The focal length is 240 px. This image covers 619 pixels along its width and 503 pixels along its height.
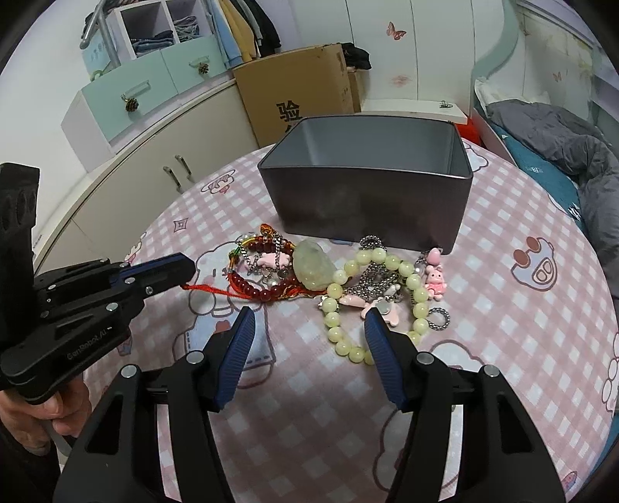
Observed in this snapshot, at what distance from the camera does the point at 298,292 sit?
0.535 ft

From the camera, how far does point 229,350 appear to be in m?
0.082

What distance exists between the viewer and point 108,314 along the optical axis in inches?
3.06

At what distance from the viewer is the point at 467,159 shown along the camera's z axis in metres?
0.117

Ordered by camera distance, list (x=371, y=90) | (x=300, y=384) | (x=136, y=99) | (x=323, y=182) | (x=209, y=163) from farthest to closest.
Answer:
(x=371, y=90), (x=209, y=163), (x=136, y=99), (x=323, y=182), (x=300, y=384)

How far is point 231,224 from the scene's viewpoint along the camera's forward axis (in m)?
0.234

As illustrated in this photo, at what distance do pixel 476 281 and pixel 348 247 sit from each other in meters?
0.101

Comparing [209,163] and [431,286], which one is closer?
[431,286]

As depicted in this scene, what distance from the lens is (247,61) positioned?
35.19 inches

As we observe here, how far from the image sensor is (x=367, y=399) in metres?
0.112

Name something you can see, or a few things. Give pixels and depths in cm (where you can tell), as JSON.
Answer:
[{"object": "pale green bead bracelet", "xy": [363, 257]}, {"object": "red cord", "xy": [208, 289]}, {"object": "grey tin box", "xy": [368, 201], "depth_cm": 14.8}, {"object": "pink checked tabletop", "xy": [503, 329], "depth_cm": 11.1}]

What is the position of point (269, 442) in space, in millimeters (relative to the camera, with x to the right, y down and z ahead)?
(-23, 110, 105)

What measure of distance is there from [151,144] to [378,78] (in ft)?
4.532

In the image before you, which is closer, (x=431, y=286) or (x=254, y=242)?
(x=431, y=286)

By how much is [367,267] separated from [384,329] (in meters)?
0.056

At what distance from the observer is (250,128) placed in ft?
3.407

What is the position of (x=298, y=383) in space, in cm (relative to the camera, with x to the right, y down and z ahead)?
(-0.6, 7.7, 12.7)

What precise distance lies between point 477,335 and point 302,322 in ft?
0.380
